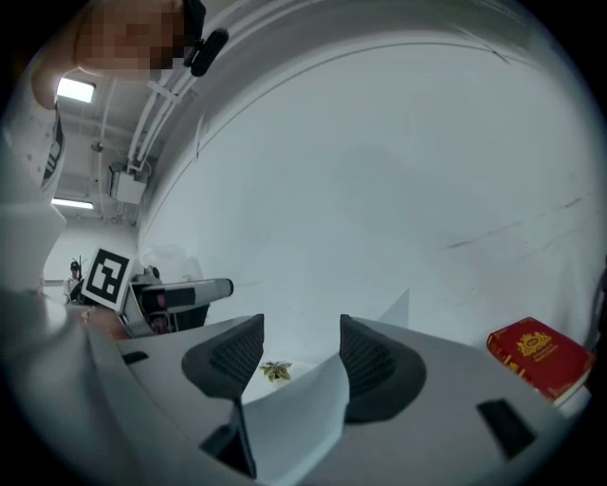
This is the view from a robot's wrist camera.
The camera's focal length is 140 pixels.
**Question:** Distance between the spot at (324,137) and the spot at (381,271) please
Give it in cm. Answer in a sentence.
**Answer:** I'd say 49.9 centimeters.

**Question:** Which is further into the scene, the spot at (324,137) or the spot at (233,214)? Answer in a sentence.
**Answer:** I think the spot at (233,214).

**Question:** Which one is closer to the lens, the spot at (197,249) or the spot at (319,351), in this image? Answer in a sentence.
**Answer:** The closer one is the spot at (319,351).

**Question:** Can you tell how far the spot at (381,271) is from the camera, in cm? Answer in a sentence.
**Answer:** The depth is 36.0 centimeters.

